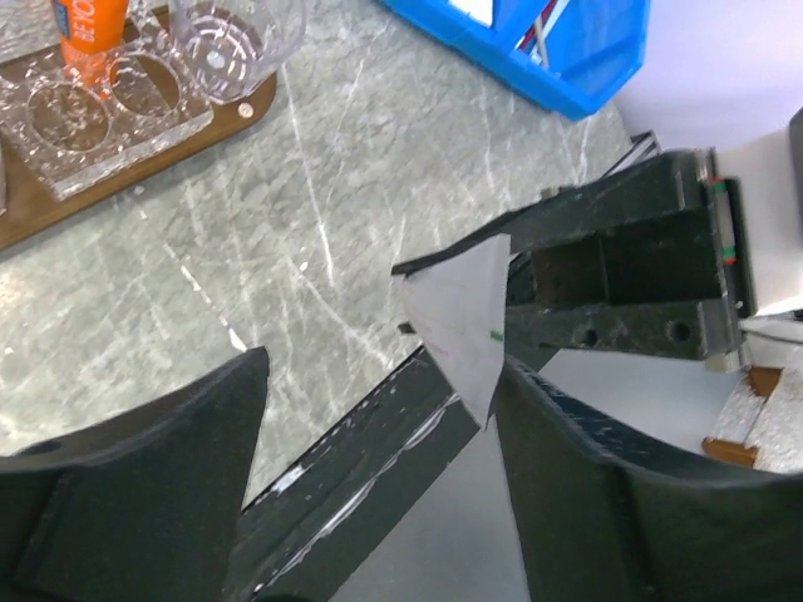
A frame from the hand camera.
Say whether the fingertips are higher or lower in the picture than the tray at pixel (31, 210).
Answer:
Lower.
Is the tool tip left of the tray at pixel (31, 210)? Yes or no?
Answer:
No.
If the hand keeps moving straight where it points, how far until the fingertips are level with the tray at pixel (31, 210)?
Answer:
16.5 cm.
